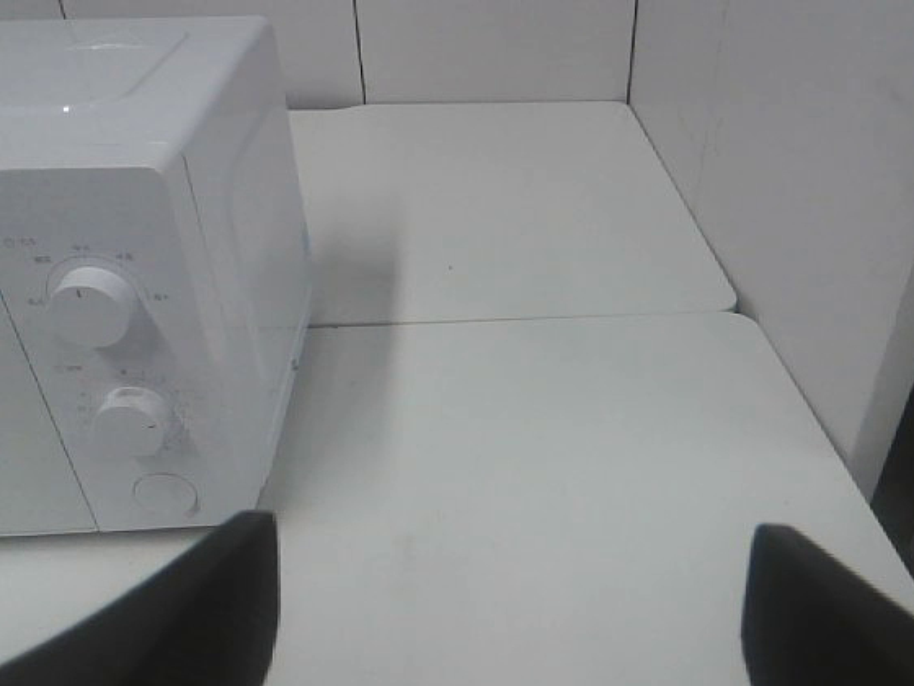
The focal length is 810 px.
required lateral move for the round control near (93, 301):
Left.
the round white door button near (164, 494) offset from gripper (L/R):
Left 20.6 cm.
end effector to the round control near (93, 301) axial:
28.1 cm.
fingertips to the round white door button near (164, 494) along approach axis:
33.4 cm.
